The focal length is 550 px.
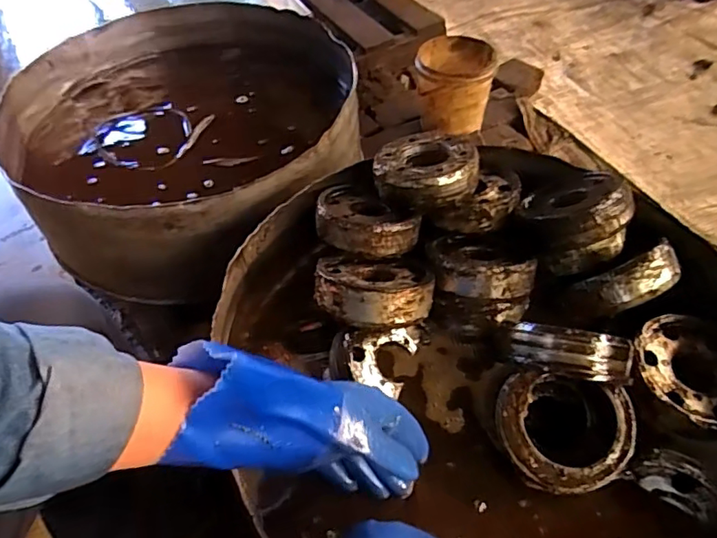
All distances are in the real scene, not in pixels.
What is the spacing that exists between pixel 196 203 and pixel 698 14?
1.320m

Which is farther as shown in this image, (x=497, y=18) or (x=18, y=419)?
(x=497, y=18)

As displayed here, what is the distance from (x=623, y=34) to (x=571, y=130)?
0.389 m

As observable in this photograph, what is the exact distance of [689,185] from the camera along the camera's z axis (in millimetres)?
1054

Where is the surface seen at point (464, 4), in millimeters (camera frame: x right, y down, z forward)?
(276, -690, 1440)

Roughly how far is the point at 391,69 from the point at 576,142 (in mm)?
427

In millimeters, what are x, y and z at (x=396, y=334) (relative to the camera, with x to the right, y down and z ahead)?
(39, 69, 580)

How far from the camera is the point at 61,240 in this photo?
729 millimetres

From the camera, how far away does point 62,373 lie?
30.9 cm

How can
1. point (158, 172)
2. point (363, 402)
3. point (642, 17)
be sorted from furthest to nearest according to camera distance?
1. point (642, 17)
2. point (158, 172)
3. point (363, 402)

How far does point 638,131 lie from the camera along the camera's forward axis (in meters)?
1.146

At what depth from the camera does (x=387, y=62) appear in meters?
1.225

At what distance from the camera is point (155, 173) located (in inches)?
32.01

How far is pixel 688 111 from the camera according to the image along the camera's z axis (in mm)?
1174

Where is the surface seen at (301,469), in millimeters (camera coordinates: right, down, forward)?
(-44, 154, 423)

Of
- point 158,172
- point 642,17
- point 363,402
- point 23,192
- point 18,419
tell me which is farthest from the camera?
point 642,17

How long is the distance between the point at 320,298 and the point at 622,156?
838 mm

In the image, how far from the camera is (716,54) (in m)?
1.244

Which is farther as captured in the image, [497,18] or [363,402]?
[497,18]

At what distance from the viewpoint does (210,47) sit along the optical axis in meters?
0.981

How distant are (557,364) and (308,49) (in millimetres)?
727

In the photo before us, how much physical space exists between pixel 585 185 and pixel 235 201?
406mm

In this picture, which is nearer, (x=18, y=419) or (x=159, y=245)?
(x=18, y=419)
